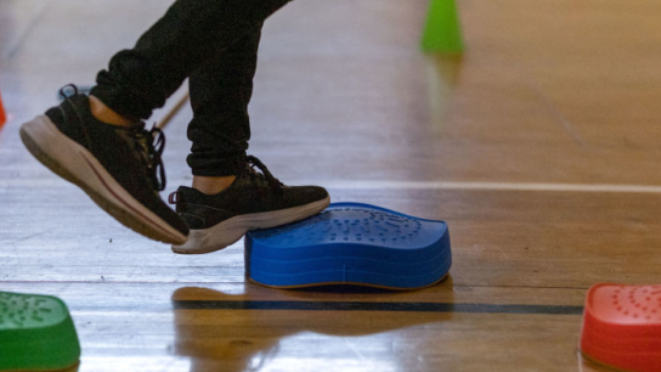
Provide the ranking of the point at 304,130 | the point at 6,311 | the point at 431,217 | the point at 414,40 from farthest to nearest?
the point at 414,40, the point at 304,130, the point at 431,217, the point at 6,311

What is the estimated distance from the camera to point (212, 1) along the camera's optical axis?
283 cm

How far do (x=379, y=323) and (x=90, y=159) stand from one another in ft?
1.63

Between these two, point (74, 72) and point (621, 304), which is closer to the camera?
point (621, 304)

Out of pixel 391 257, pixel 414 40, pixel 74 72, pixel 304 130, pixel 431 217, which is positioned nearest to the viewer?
pixel 391 257

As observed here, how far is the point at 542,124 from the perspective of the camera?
537 cm

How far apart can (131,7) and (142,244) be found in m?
4.66

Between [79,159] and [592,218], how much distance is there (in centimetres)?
145

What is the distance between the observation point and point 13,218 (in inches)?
151

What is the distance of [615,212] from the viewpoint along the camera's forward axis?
4048 mm

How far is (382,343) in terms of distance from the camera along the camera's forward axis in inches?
112

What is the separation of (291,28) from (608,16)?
1427 millimetres

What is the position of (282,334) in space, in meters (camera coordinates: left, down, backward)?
(0.07, 0.21, -2.89)

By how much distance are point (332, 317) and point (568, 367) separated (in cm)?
44

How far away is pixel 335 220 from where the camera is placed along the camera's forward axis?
336cm

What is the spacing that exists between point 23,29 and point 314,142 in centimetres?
263

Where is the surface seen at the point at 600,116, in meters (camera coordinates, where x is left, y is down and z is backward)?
(-0.74, -0.19, -5.54)

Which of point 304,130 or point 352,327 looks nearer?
point 352,327

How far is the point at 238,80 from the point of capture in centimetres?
326

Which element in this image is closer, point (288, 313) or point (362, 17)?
point (288, 313)

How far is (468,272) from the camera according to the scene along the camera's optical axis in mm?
3388

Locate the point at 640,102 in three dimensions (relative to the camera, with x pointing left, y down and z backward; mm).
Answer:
(-897, -240, -5825)

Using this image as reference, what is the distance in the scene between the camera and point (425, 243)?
3211 millimetres
